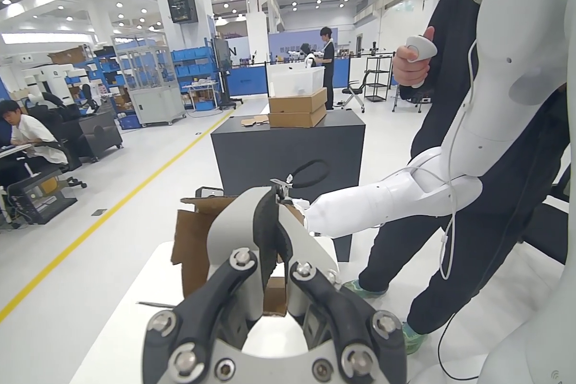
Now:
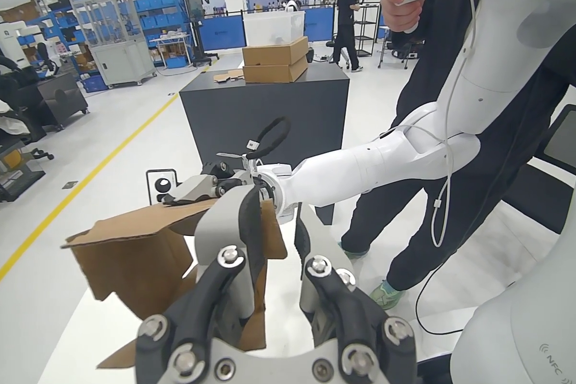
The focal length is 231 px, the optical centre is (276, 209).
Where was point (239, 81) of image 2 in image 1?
[264, 126]
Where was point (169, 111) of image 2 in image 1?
[195, 149]
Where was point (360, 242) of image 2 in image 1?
[379, 281]
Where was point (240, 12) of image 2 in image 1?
[263, 63]
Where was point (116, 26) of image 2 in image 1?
[153, 73]
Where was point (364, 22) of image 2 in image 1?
[378, 71]
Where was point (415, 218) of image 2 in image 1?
[433, 258]
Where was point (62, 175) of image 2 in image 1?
[92, 203]
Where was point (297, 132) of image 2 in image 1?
[316, 171]
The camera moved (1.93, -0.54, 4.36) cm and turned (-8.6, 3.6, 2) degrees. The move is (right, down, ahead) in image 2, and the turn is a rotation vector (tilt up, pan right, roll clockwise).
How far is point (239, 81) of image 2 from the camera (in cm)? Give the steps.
In image 1: (264, 126)
Lens distortion: small
With the camera's turn undone = (264, 126) rotated by (8.6, -3.6, -2) degrees = (244, 84)
Parallax in x = 244 - 239 = 5 px, too small to triangulate
Estimated depth: about 100.7 cm
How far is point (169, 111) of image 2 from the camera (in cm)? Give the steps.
In image 1: (195, 149)
Lens distortion: small
With the camera's turn undone = (195, 149) rotated by (8.6, -3.6, -2) degrees = (171, 111)
Parallax in x = 171 - 169 = 2 px, too small to triangulate
Estimated depth: about 331.7 cm
